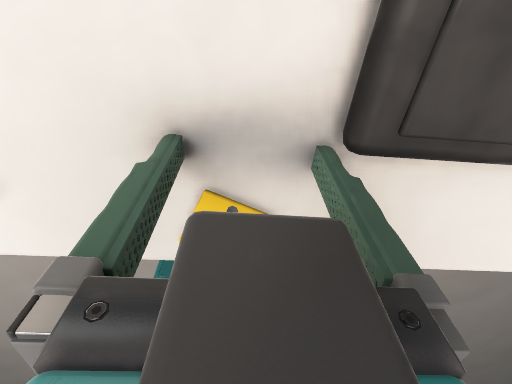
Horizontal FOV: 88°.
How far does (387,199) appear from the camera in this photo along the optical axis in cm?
19.3

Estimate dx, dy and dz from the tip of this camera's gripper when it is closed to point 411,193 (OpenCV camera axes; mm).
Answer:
(115, 26, 24)

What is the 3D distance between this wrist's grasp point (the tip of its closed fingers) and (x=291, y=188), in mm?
41

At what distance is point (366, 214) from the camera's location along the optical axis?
4.25 inches

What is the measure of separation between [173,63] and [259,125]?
5.6 cm

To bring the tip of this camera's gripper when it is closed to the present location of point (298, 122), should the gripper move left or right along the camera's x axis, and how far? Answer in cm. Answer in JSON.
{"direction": "right", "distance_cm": 2.9}

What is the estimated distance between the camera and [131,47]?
13.3 cm

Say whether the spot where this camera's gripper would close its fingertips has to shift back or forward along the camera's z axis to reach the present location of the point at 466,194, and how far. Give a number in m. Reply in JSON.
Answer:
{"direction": "forward", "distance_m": 0.026}

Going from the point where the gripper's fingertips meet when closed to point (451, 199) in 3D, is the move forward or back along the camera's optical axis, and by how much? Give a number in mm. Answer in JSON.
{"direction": "forward", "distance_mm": 28}

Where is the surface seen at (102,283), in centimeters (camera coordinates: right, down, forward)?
(-3.5, 2.1, 6.0)

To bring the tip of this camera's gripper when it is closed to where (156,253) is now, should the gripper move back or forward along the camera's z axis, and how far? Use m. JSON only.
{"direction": "forward", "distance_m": 0.051}

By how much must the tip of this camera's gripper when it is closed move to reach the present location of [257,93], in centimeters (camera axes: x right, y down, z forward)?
(0.5, -3.0, -1.9)

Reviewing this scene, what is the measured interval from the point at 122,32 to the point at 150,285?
126 millimetres

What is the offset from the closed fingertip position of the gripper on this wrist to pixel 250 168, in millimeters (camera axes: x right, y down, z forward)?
(0, 9, 8)

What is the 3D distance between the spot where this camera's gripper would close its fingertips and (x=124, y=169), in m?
0.082

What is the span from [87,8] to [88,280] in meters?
0.129

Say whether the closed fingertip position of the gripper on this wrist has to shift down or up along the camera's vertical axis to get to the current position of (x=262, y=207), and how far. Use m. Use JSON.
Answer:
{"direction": "down", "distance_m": 0.036}

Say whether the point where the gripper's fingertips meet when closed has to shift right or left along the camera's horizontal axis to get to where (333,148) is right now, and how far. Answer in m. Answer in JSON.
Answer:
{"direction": "right", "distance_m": 0.053}

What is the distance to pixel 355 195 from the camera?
0.390 feet

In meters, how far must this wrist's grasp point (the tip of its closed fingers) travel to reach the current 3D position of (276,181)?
0.029
